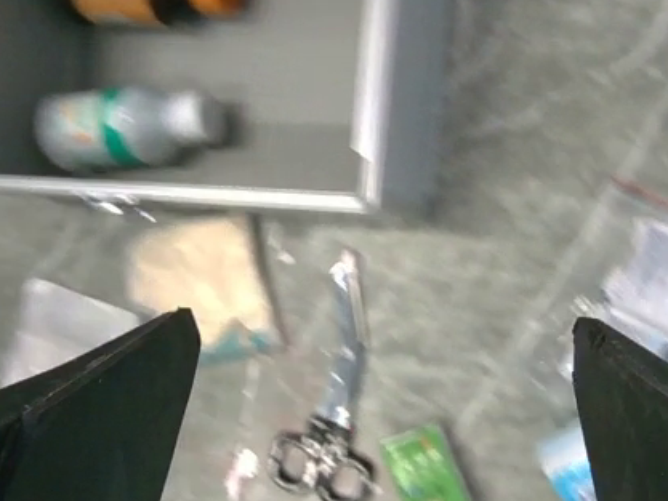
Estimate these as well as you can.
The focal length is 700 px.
Please report the distance between the lens and the spot at pixel (374,472). (Unit: millimeters) -> about 399mm
What's the camera depth reading for the spot at pixel (7,496) in millimeters? -> about 85mm
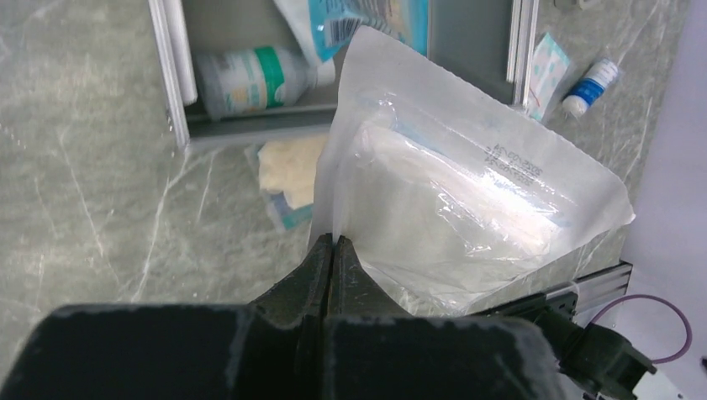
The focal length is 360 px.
Please report the distance between the lens and the spot at pixel (609,134). (Unit: millimeters) -> about 564mm
What's the camera depth reading for the spot at pixel (28,24) in millimeters? -> about 225mm
